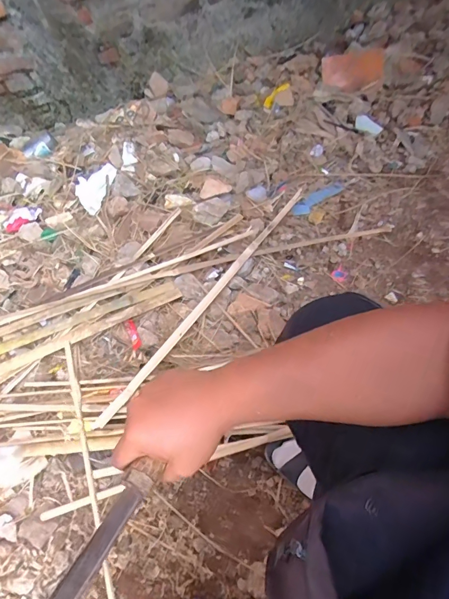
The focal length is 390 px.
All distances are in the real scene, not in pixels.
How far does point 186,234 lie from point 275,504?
66.2cm

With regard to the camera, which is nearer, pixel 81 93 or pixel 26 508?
pixel 26 508

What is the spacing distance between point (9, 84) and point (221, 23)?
0.770 metres

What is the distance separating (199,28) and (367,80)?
0.623 m

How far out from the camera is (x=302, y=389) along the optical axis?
1.104 feet

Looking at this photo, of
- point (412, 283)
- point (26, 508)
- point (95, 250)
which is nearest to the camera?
point (26, 508)

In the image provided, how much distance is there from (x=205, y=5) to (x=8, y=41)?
665 millimetres

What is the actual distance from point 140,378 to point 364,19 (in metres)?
1.793

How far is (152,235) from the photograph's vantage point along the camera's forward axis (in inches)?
40.37

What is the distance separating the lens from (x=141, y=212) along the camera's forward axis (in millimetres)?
1099

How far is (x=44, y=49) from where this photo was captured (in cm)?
120.9

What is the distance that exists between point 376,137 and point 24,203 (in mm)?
1069

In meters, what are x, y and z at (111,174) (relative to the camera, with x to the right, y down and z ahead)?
(-0.343, -0.380, 1.184)

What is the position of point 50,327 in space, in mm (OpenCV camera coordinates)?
(-404, 66, 904)

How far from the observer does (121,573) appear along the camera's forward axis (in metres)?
0.673

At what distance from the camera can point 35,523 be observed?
0.707 metres

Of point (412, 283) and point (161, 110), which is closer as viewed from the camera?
point (412, 283)

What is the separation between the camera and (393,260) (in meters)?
0.986

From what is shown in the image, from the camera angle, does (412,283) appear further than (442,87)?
No

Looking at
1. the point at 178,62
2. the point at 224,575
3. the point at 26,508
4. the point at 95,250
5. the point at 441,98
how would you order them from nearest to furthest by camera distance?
1. the point at 224,575
2. the point at 26,508
3. the point at 95,250
4. the point at 441,98
5. the point at 178,62

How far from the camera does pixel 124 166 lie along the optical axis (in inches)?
47.15

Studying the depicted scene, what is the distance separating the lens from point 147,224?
1.057m

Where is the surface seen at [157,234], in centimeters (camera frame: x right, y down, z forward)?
(-17.7, -17.2, 103.3)
